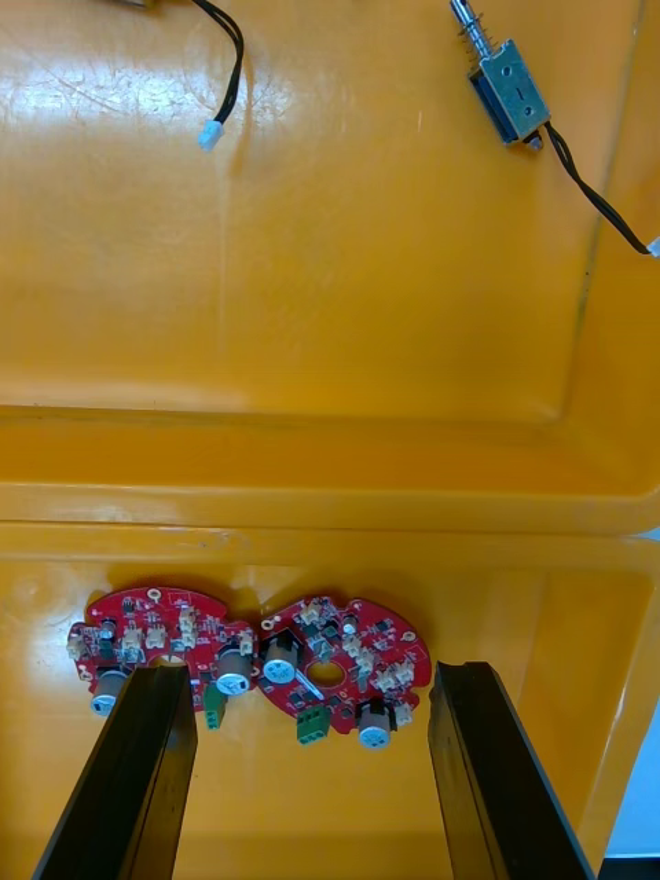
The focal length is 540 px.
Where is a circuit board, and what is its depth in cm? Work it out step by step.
Pixel: (124, 630)
Endpoints: (71, 629), (258, 661)
Size in pixels = sqrt((258 - 71)^2 + (661 - 629)^2) = 190 px
True size ≈ 9.1 cm
Depth = focal length * true size / size in pixels = 540 * 9.1 / 190 = 25.9 cm
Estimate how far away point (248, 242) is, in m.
0.215
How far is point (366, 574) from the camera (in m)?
0.264
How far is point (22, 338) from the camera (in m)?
0.223
